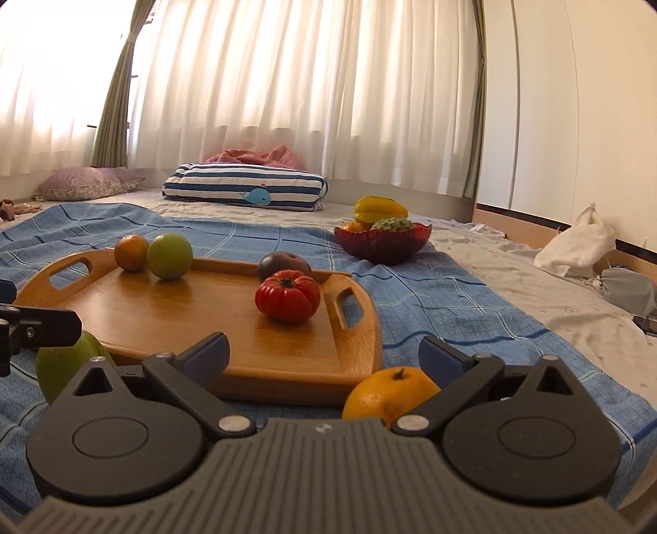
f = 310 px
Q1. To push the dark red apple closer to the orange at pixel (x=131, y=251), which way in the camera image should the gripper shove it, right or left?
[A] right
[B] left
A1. B

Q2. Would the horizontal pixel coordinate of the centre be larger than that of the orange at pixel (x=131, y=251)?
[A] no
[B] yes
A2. B

